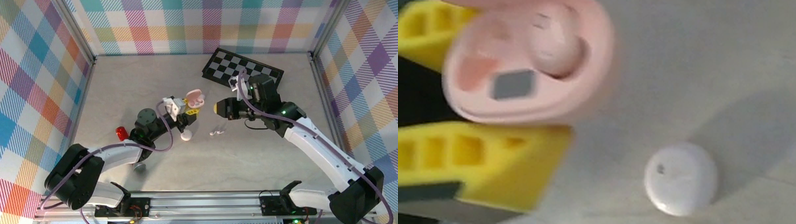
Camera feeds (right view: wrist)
The width across the round white case seen at (x=680, y=179) works out to 2 in.
The camera is separated from the open case seen at (x=527, y=55) by 6 in.
